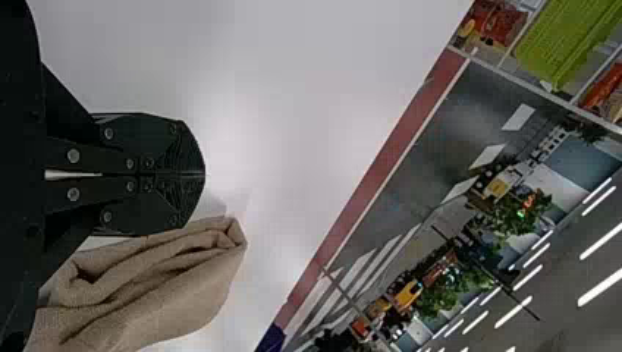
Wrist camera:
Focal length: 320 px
Question: In this picture, how far from the camera is the surface at (480, 236)? Use a full sentence.
Answer: The surface at (480, 236) lies at roughly 28.6 feet from the camera.

Question: In this picture, how far from the camera is the surface at (544, 210)? Use a full sentence.
Answer: The surface at (544, 210) lies at roughly 28.2 feet from the camera.

Question: In this picture, how far from the camera is the surface at (542, 253)? Use a full sentence.
Answer: The surface at (542, 253) lies at roughly 27.2 feet from the camera.

